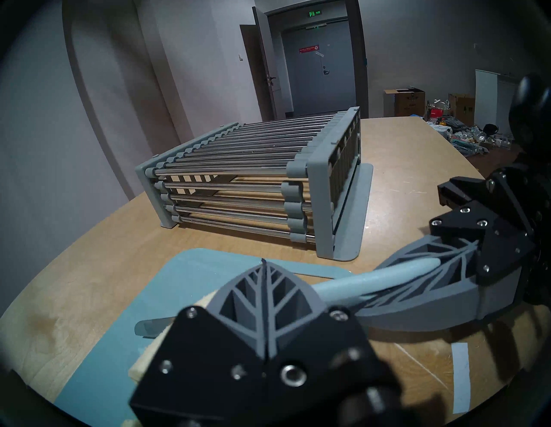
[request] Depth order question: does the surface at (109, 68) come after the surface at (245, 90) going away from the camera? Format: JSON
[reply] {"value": false}
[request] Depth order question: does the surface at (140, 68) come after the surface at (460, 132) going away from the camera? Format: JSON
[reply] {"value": false}
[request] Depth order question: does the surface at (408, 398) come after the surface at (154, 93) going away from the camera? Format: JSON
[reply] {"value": false}
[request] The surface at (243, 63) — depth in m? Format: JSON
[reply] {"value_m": 2.85}
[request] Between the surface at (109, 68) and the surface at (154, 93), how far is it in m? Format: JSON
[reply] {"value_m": 0.42}
